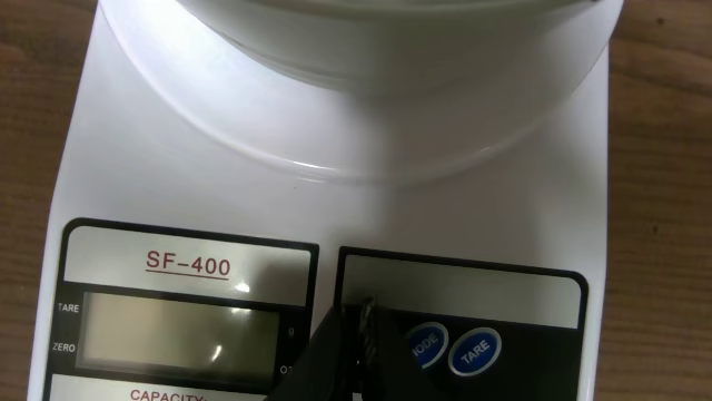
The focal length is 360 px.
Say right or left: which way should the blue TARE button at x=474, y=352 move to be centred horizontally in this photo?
Left
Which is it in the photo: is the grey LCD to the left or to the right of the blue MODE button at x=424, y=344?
Left
